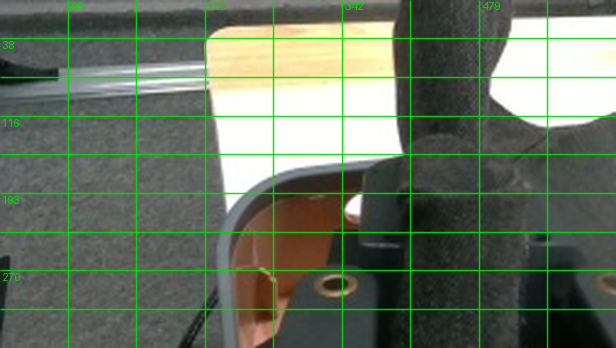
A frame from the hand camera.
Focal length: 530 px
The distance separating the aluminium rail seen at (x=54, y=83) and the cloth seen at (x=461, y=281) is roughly 127.2 centimeters.
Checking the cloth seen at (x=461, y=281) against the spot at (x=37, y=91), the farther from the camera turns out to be the spot at (x=37, y=91).
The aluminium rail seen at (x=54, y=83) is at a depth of 120.0 centimeters.
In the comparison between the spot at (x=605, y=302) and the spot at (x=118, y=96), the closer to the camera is the spot at (x=605, y=302).
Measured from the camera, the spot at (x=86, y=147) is 111.5 centimeters away.
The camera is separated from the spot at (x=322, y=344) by 6.3 centimeters.
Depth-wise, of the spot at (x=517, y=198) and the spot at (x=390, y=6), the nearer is the spot at (x=517, y=198).
